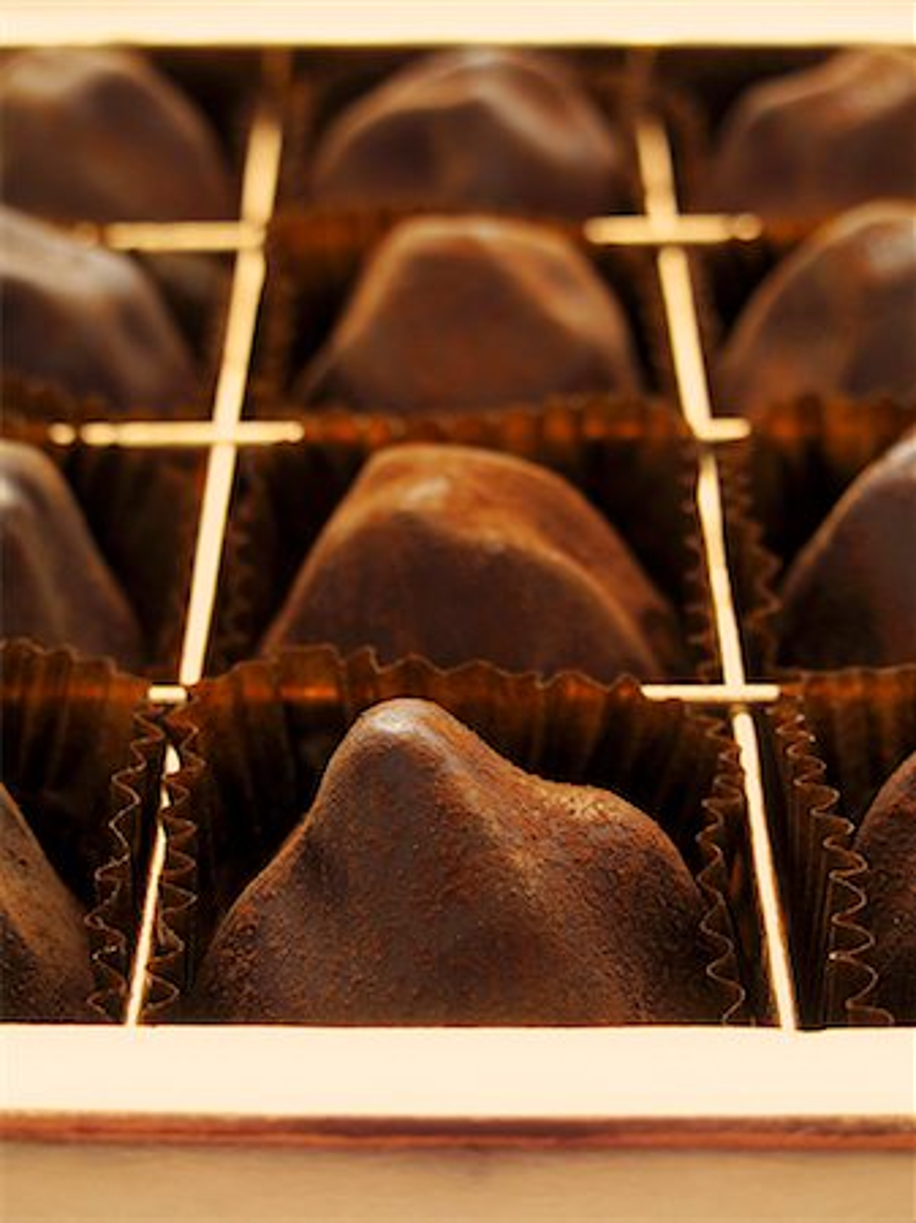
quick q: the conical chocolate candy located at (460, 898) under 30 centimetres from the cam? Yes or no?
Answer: Yes.
